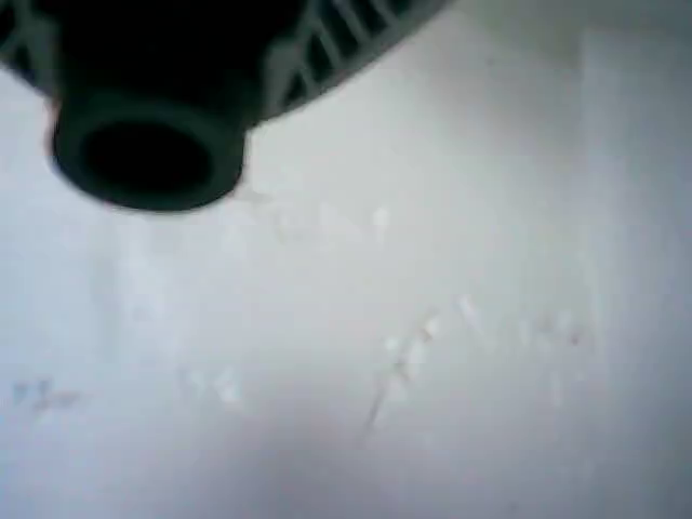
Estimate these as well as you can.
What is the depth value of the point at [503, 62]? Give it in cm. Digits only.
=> 19.1
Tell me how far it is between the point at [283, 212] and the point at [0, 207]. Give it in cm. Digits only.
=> 11.5
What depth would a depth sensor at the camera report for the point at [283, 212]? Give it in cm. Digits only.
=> 20.5
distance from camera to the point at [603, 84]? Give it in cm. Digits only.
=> 19.6
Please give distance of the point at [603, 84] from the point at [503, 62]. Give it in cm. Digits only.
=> 4.2
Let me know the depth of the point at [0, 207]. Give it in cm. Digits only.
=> 19.9
